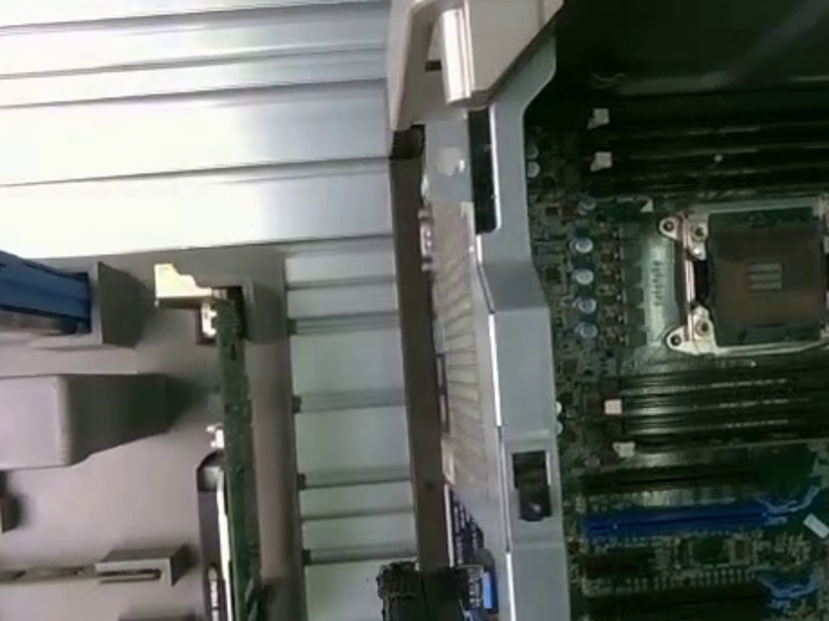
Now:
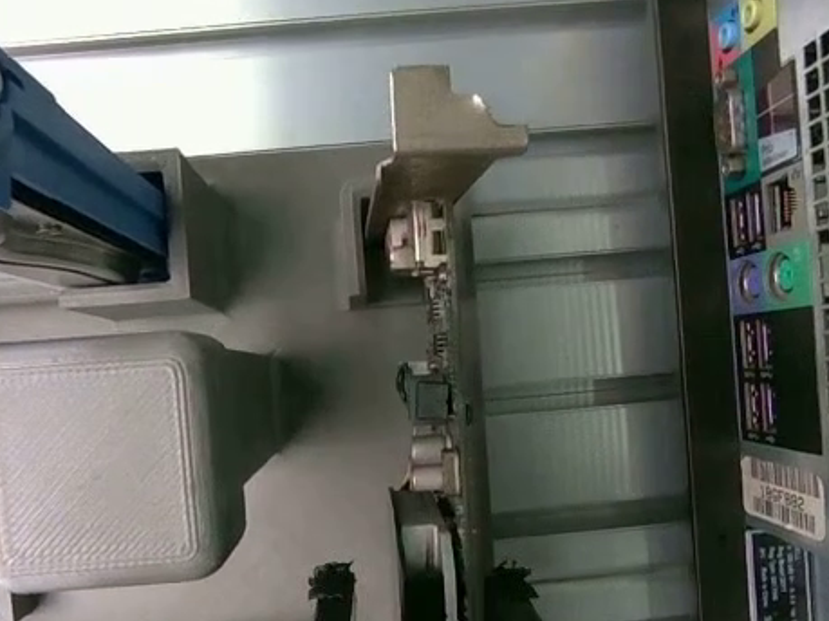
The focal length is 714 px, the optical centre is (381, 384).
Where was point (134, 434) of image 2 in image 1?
[41, 411]
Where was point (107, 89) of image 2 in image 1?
[64, 209]
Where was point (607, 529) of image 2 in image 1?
[369, 484]
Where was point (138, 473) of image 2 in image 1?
[42, 425]
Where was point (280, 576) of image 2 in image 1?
[158, 510]
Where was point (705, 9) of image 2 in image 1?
[418, 170]
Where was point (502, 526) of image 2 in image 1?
[304, 481]
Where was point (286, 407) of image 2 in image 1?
[169, 405]
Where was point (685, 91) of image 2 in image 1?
[407, 218]
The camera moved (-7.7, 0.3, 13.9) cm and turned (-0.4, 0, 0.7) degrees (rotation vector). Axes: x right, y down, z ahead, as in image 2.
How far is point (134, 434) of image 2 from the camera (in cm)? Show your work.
Same point in image 1: (41, 411)
Lens distortion: small
Without the rotation = (41, 411) rotated by (0.4, 0, -0.7) degrees = (41, 410)
Disparity in x = 41 - 134 = -93 px
Pixels from centre = 41 - 381 = -340 px
Depth = (focal length · move right - pixels from centre · move ahead) / disparity = (714 · (-7.7) - (-340) · 13.9) / (-93) = (-5497.8 - (-4726)) / (-93) = -771.8 / (-93) = 8.3 cm
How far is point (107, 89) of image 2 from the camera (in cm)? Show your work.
Same point in image 1: (64, 209)
Lens distortion: small
Without the rotation = (64, 209) rotated by (0.4, 0, -0.7) degrees = (61, 208)
Disparity in y = 208 - 89 = 119 px
Pixels from centre = 208 - 384 = -176 px
Depth = (focal length · move down - pixels from centre · move ahead) / disparity = (714 · 0.3 - (-176) · 13.9) / 119 = (214.2 - (-2446.4)) / 119 = 2660.6 / 119 = 22.4 cm
